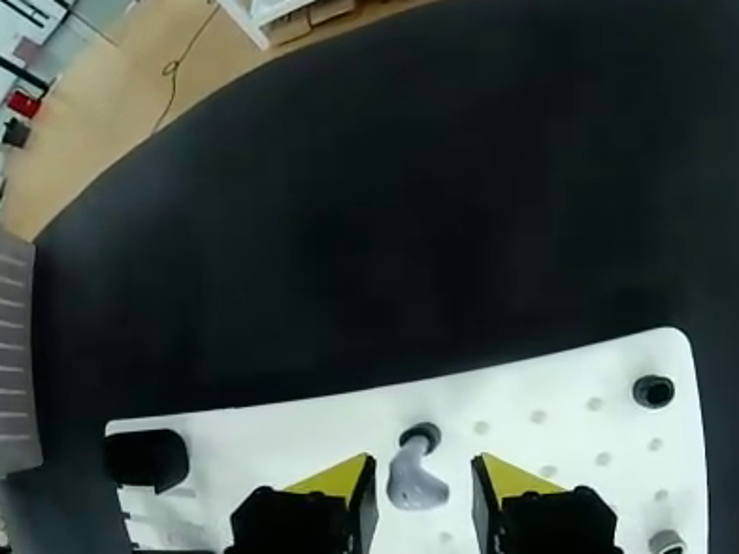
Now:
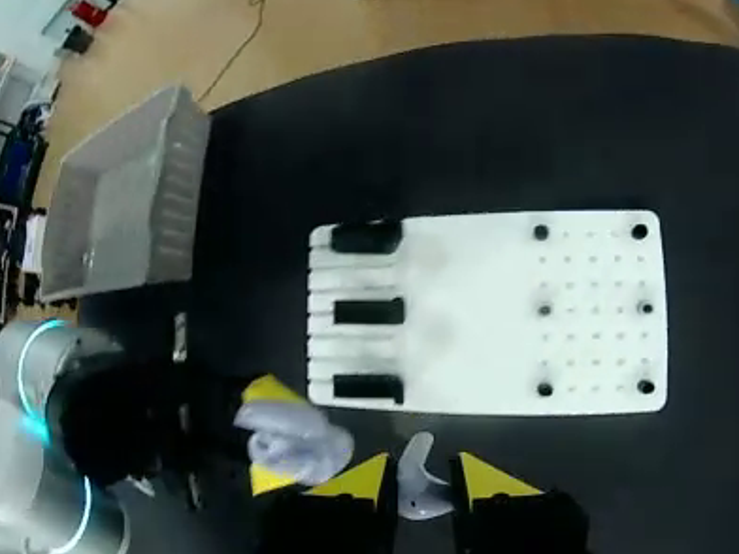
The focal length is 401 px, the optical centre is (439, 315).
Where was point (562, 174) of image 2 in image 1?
[452, 271]
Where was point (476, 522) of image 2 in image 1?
on the gripper
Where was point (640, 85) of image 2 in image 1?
[591, 45]
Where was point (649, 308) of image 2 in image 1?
[669, 541]
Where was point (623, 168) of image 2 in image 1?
[588, 228]
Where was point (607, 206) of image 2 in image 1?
[564, 328]
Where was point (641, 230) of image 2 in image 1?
[650, 385]
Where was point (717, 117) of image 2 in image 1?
out of view
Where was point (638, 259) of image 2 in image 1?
[643, 441]
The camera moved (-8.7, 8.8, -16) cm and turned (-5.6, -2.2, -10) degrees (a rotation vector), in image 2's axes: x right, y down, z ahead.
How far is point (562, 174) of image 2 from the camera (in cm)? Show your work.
In image 1: (452, 271)
Lens distortion: too large to triangulate
Depth ≈ 30.3 cm
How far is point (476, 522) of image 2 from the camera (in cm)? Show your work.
In image 1: it moves with the camera, so can't triangulate
Depth ≈ 7.7 cm
